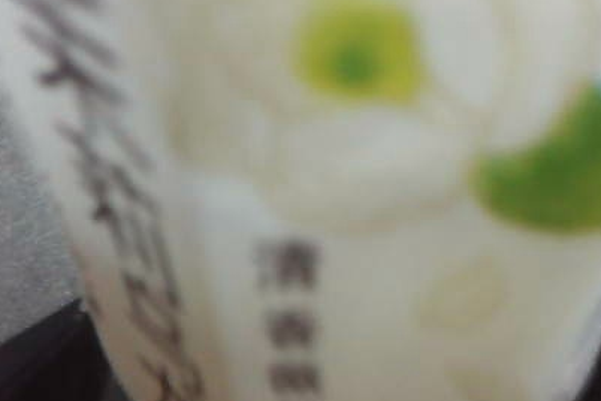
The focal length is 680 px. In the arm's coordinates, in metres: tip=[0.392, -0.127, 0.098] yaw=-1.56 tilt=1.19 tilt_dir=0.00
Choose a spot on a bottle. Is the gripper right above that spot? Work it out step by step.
Bottle: pixel (355, 153)
Where the gripper would land: (340, 325)
Offset right in the image ≈ 0.005 m
Offset up in the image ≈ 0.059 m
Image right, in the arm's axes = (cos(yaw), sin(yaw)) = (cos(-1.56), sin(-1.56)) = (0.011, -1.000)
Image up, in the arm's axes = (-sin(yaw), cos(yaw)) = (1.000, 0.011)
Move = offset right × image right + offset up × image up = 0.005 × (0.011, -1.000) + 0.059 × (1.000, 0.011) = (0.059, -0.004) m
Target = tip + move = (0.392, -0.127) + (0.059, -0.004) = (0.451, -0.131) m
Distance to move = √(0.059² + (-0.004)²) = 0.059 m
Lined up (within 0.02 m)? 0.059 ≥ 0.02, so no
